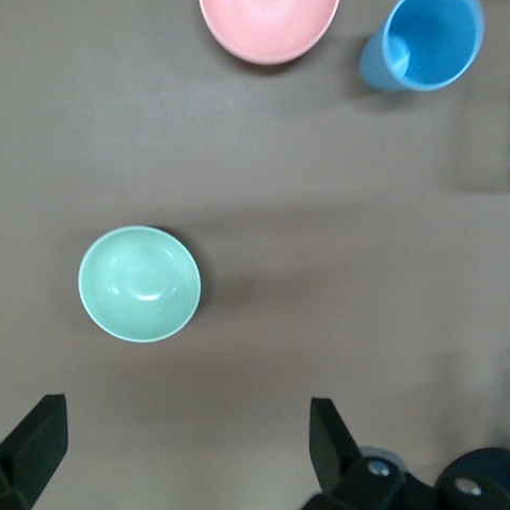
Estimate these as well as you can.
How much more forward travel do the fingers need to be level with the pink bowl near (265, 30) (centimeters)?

29.7 cm more.

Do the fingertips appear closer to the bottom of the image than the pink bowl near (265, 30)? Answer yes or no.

Yes.

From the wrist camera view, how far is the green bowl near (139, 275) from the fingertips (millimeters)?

The fingertips are 350 mm from the green bowl near (139, 275).

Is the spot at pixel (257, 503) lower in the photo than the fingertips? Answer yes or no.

Yes.

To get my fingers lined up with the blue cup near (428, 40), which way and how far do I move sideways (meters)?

0.222 m to the right to line up with the blue cup near (428, 40).

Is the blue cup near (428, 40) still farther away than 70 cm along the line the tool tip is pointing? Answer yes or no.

No.

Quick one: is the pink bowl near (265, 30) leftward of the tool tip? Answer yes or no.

No.

